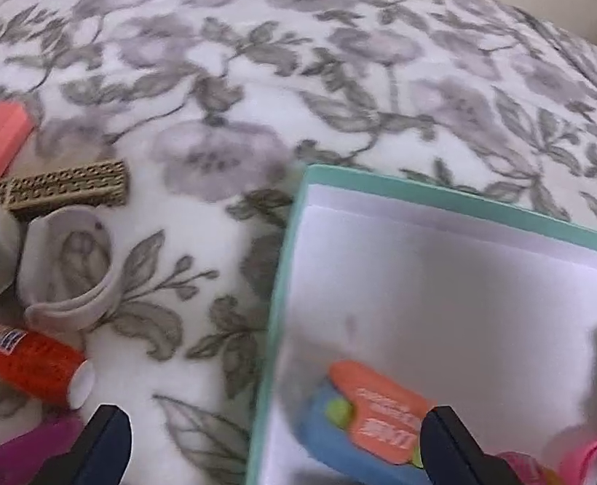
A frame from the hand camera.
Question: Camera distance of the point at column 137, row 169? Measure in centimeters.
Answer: 22.5 centimeters.

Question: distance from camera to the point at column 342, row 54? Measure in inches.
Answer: 11.4 inches.

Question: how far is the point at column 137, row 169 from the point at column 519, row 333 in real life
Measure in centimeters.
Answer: 21.6 centimeters.

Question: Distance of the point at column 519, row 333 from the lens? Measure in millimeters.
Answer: 206 millimeters.

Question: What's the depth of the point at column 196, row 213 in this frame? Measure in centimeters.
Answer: 21.7 centimeters.

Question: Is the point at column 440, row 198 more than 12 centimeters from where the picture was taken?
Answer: Yes.

